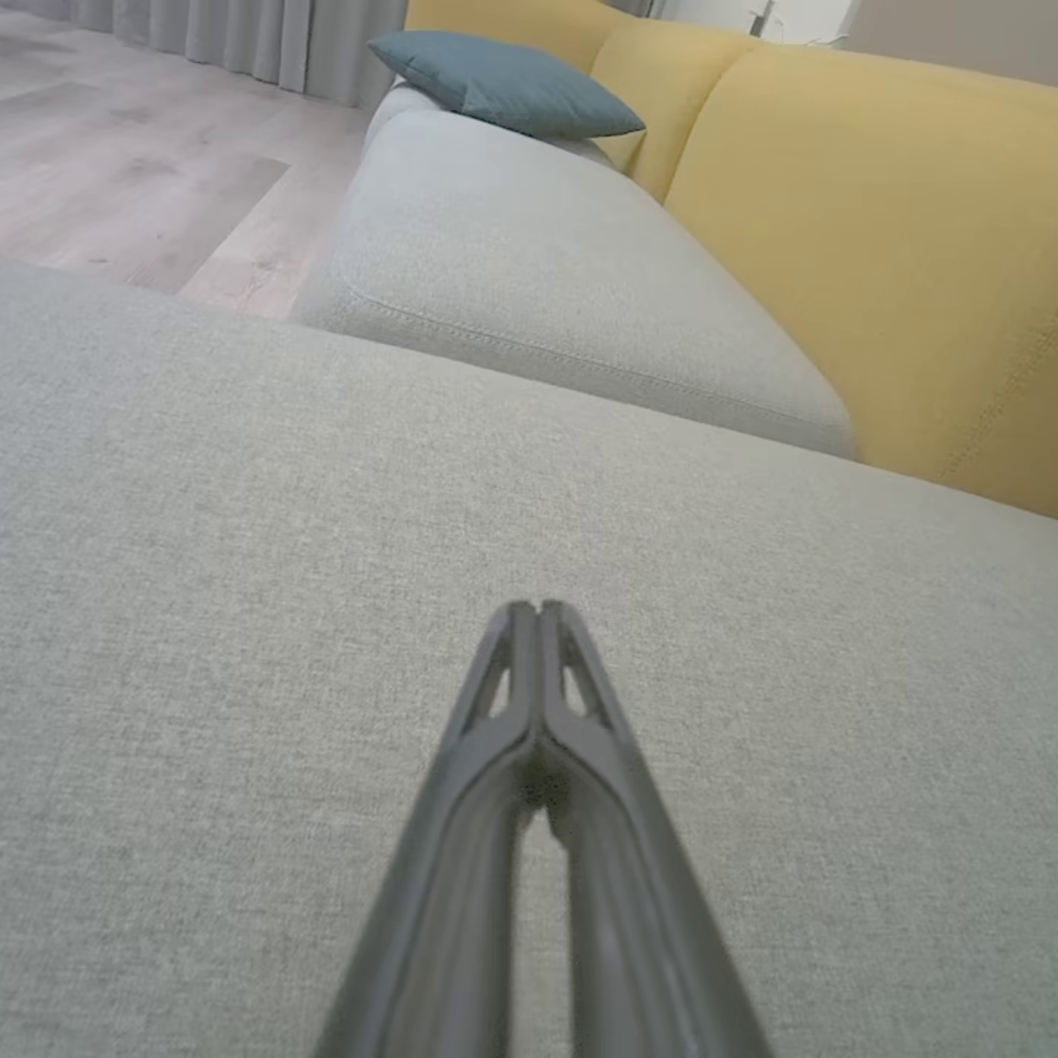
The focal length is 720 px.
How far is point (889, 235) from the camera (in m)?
0.801
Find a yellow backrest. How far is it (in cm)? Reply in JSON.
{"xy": [1039, 262], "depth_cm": 61.1}
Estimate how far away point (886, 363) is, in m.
0.763
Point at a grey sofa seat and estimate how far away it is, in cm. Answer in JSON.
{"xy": [66, 545], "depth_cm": 22.5}
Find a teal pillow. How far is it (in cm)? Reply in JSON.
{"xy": [497, 83], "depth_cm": 147.0}
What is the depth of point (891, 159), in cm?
83.2
